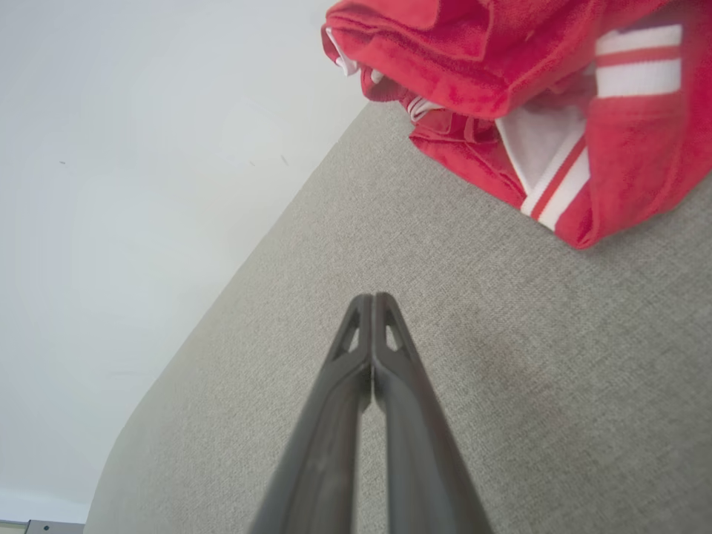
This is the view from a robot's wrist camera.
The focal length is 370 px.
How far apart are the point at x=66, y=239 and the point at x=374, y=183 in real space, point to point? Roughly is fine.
approximately 56cm

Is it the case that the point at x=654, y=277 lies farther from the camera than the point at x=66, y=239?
no

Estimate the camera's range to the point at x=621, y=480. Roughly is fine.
approximately 9cm

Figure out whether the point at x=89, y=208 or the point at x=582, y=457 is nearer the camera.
the point at x=582, y=457

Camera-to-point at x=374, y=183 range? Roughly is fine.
approximately 25cm

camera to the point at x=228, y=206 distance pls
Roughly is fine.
approximately 59cm

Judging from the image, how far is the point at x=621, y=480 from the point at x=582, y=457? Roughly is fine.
approximately 1cm

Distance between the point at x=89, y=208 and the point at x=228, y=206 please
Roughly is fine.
approximately 19cm

